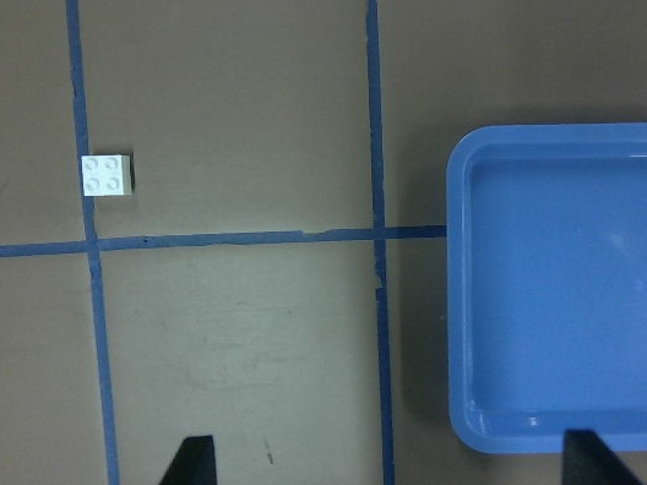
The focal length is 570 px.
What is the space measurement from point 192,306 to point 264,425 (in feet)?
0.397

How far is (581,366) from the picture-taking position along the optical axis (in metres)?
0.482

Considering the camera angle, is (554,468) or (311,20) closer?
(311,20)

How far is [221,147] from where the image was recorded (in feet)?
1.553

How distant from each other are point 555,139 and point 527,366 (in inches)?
7.61

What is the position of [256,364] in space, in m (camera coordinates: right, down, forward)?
(-0.057, 0.105, 0.492)

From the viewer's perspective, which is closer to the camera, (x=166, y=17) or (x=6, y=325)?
(x=166, y=17)

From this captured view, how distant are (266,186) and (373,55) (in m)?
0.138

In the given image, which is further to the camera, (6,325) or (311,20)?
(6,325)

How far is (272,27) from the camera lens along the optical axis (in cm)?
46.2

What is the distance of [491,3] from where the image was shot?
0.456 metres

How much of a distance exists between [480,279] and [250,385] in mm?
217

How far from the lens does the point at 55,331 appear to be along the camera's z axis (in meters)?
0.493

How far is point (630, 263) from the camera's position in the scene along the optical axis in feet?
1.547

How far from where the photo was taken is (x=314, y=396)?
1.618 feet

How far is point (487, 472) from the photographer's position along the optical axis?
1.625 feet

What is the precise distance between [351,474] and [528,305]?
21.4 cm

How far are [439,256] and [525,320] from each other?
0.301ft

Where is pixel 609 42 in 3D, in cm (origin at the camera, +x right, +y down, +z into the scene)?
(23.3, -16.4, 45.6)

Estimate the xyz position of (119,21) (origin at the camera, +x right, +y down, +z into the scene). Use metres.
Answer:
(-0.165, -0.179, 0.465)

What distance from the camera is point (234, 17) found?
462mm
